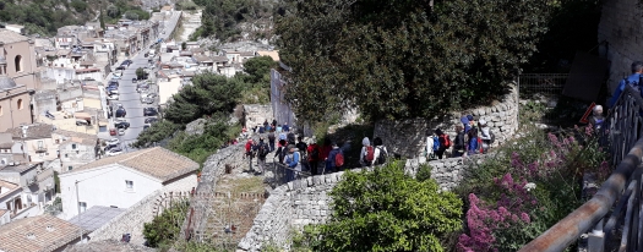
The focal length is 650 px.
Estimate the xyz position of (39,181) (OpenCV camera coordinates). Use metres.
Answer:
(-19.37, 3.83, 45.38)

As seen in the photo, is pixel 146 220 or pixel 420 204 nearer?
pixel 420 204

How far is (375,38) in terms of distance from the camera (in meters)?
15.1

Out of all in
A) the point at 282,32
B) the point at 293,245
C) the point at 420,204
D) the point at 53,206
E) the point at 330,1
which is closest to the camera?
the point at 420,204

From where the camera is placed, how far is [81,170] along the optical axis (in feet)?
98.3

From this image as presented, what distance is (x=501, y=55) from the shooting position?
1430 centimetres

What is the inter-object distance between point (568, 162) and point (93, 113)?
63.7 m

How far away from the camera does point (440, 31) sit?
551 inches

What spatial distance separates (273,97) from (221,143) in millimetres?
6104

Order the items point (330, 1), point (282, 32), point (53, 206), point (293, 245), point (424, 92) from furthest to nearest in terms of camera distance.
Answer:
point (53, 206)
point (282, 32)
point (330, 1)
point (424, 92)
point (293, 245)

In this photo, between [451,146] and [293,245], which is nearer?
[293,245]

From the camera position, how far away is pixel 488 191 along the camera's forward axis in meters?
9.45

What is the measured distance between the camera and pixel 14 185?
134 ft

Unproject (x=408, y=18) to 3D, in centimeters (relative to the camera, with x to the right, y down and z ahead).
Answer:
(205, -253, 1517)

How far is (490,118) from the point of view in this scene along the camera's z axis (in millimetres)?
14788

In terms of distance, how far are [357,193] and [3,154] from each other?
148ft

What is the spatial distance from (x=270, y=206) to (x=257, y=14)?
230 ft

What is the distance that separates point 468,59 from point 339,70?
2982 millimetres

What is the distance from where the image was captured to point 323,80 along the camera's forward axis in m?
15.1

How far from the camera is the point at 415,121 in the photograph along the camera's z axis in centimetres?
1474

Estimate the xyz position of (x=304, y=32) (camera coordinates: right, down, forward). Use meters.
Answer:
(-0.50, -2.74, 18.92)

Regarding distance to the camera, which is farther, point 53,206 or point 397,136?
point 53,206

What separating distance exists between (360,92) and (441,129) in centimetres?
212
